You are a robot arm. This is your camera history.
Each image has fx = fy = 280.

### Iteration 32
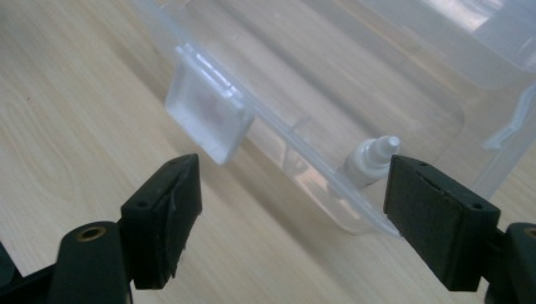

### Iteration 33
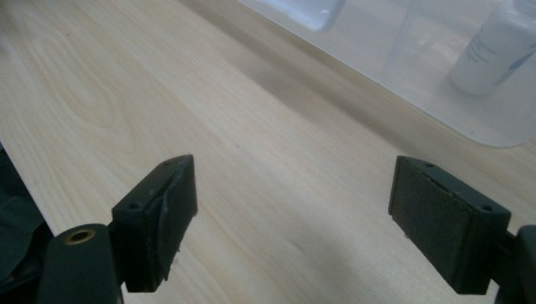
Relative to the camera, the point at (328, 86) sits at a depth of 0.196 m.
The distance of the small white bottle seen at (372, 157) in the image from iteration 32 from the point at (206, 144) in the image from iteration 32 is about 0.117 m.
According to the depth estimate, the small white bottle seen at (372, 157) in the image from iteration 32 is 0.188 m from the camera.
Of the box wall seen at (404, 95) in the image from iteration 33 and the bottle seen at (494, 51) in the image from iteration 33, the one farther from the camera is the box wall.
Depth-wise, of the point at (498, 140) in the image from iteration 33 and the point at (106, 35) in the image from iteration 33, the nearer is the point at (498, 140) in the image from iteration 33.
